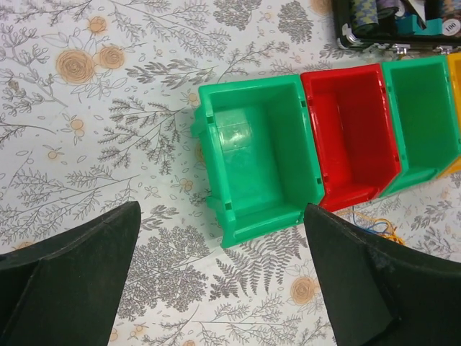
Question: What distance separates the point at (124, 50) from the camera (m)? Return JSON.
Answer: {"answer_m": 0.333}

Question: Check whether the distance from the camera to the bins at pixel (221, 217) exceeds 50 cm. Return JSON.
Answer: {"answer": false}

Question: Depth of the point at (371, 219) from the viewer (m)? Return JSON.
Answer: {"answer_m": 0.443}

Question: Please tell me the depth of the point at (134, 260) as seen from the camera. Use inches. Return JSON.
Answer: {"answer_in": 13.1}

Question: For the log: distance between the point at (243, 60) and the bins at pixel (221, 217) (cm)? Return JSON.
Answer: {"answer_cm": 21.6}

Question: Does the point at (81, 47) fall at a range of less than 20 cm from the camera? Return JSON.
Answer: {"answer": false}

